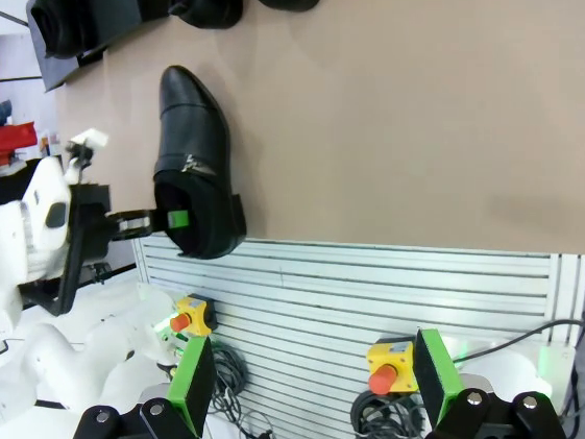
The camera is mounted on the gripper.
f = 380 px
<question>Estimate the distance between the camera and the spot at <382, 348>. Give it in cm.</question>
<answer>58.7 cm</answer>
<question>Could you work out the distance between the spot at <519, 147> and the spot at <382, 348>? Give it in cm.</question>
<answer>39.5 cm</answer>
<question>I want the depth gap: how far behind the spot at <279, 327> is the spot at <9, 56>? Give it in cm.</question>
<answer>277.2 cm</answer>
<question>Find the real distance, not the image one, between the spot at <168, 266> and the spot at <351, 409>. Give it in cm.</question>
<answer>57.2 cm</answer>
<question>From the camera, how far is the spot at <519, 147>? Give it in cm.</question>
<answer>32.7 cm</answer>
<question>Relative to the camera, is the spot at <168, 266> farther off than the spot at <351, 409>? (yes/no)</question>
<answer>yes</answer>
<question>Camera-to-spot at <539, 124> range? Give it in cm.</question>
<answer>30.9 cm</answer>
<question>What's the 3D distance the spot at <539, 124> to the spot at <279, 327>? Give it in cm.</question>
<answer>61.9 cm</answer>
